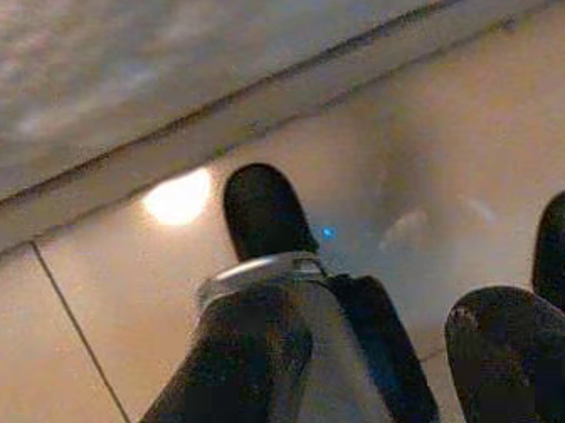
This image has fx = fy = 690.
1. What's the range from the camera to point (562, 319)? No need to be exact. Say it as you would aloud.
Nine centimetres
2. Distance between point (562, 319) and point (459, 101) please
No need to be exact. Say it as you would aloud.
Fifty-three centimetres
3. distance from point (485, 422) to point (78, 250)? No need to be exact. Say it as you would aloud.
Fifty-four centimetres
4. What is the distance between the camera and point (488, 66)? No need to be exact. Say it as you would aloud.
Fifty-nine centimetres
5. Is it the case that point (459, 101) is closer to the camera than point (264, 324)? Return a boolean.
False
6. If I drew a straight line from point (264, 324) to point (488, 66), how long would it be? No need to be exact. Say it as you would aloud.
Fifty-five centimetres
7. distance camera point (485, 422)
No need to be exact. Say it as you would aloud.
Nine centimetres
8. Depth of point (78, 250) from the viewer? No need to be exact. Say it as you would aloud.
Fifty-nine centimetres
